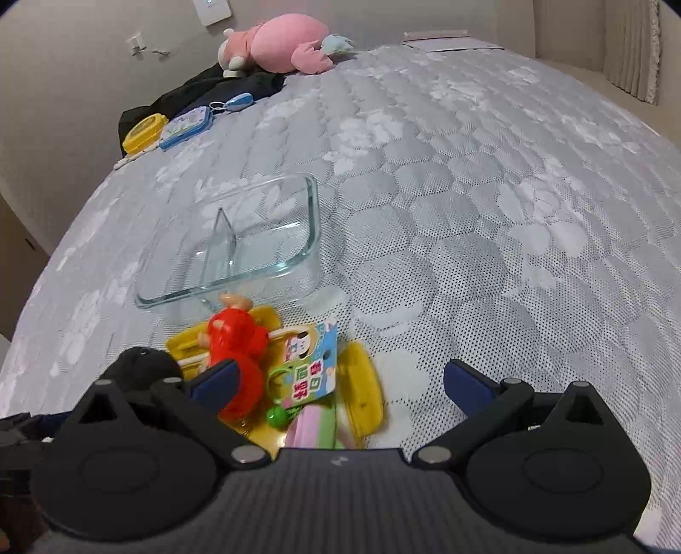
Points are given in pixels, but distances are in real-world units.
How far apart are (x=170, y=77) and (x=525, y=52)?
1.60 m

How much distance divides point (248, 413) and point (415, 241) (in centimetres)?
20.8

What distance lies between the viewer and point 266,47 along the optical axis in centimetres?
78.5

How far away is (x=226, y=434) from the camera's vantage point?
0.209 feet

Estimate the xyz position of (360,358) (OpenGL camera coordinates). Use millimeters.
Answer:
(14, -49, -216)

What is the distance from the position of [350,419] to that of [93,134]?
1811 mm

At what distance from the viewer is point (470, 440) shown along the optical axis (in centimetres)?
6.1

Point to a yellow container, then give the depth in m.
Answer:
(142, 131), 0.727 m

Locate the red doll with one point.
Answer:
(233, 341)

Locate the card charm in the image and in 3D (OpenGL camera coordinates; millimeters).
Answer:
[311, 367], at (-20, -55, -212)

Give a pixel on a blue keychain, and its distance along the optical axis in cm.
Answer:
(238,101), 69.3 cm

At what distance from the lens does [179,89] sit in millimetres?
846

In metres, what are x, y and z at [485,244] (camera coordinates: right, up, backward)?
(0.134, 0.039, -0.269)

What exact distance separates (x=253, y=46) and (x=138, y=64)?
664 mm

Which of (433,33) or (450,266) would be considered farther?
(433,33)

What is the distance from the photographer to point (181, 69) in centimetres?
101.5

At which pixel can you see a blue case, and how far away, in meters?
[188, 127], 0.666 meters

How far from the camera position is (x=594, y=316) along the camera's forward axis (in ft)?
0.65

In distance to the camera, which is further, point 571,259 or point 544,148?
point 544,148

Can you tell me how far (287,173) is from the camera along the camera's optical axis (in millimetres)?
427

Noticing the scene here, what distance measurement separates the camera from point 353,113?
0.52 m

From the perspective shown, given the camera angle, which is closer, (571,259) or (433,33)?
(571,259)

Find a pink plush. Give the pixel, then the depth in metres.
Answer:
(281, 43), 0.771 metres
